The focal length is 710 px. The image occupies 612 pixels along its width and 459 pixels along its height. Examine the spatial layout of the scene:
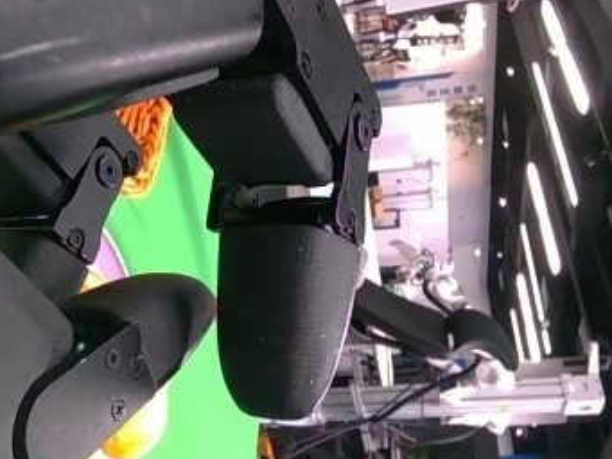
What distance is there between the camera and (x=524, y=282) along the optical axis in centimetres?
609.1

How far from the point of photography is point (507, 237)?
19.842ft

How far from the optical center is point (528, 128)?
5866mm

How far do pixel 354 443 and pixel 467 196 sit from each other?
3.247 metres

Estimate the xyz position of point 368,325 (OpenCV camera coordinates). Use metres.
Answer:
(0.179, 0.277, 2.044)

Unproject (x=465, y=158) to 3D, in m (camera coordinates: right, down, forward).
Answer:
(1.290, -0.574, 5.792)

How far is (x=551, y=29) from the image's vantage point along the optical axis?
5.726 meters

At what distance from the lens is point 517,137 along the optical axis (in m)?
5.921

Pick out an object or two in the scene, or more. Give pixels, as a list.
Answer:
- bread (128, 425)

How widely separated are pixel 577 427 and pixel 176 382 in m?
6.217

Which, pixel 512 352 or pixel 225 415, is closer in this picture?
pixel 225 415

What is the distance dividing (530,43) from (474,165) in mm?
1069

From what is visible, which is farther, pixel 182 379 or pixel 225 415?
pixel 225 415

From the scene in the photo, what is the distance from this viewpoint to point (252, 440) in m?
0.822

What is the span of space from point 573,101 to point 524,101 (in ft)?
1.218

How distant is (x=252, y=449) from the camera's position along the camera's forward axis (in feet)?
2.682

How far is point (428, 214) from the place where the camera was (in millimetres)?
5893

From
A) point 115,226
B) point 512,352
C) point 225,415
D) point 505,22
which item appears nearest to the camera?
point 115,226
